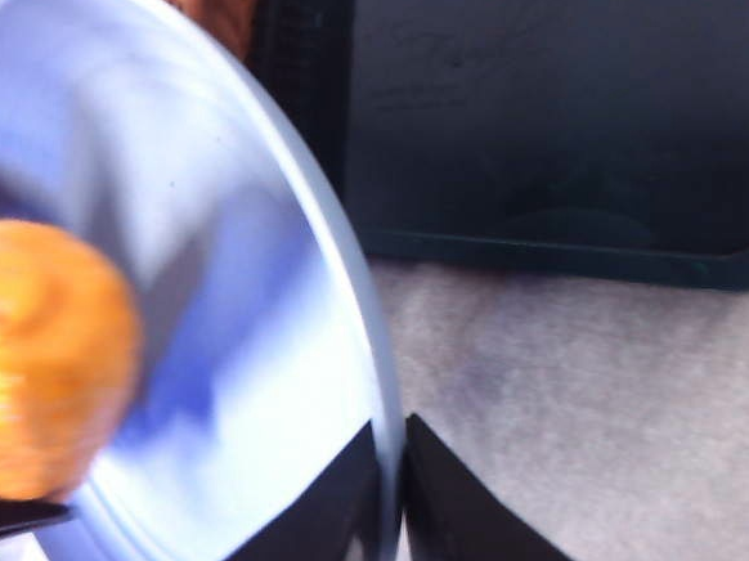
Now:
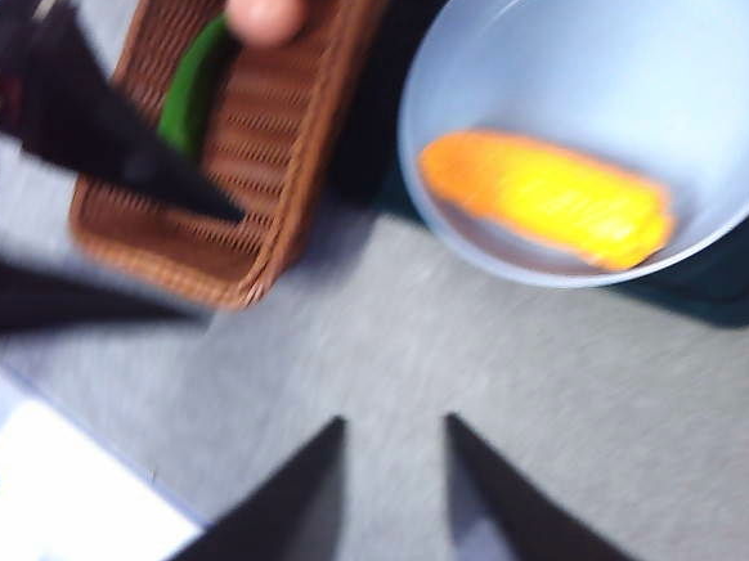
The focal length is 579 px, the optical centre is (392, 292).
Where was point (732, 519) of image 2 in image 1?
out of view
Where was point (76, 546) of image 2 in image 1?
out of view
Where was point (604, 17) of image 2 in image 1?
out of view
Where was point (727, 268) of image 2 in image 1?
[730, 199]
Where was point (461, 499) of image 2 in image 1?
on the gripper
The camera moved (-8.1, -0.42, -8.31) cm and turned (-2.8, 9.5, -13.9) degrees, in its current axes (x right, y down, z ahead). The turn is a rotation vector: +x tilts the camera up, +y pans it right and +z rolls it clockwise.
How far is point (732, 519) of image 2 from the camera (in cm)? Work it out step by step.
Same point in image 1: out of view, so can't triangulate
Depth ≈ 26.3 cm
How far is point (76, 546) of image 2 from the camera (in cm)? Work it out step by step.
Same point in image 1: out of view, so can't triangulate
Depth ≈ 44.2 cm
